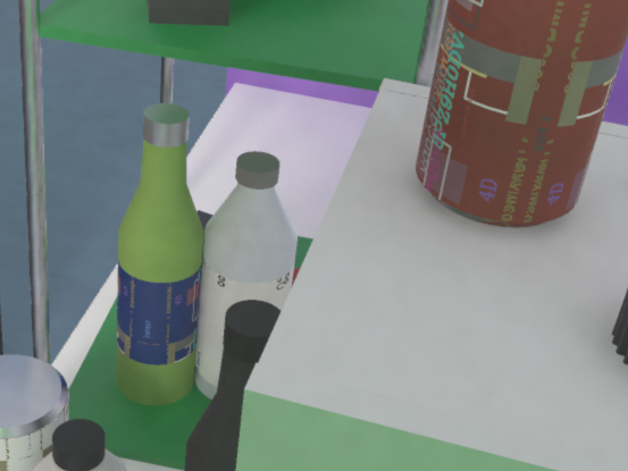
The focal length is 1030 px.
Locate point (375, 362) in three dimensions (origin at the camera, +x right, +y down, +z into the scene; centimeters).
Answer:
(2.1, 4.3, 34.8)

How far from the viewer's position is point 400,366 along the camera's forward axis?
34.8cm

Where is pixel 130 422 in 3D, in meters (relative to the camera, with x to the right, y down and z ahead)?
(-0.136, 0.138, 0.753)

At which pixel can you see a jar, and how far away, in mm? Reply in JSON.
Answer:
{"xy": [532, 47], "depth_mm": 382}

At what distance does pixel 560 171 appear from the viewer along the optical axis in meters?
0.414

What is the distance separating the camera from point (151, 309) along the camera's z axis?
0.721 metres

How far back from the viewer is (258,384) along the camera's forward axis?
331 mm

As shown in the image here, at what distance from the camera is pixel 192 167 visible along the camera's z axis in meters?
1.088

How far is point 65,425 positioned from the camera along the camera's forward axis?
58.8cm

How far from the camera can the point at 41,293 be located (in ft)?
2.151

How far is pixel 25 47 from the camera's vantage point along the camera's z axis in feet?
1.844

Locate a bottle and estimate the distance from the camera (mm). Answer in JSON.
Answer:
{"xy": [242, 258], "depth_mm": 707}

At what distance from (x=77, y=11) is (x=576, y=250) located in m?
0.319
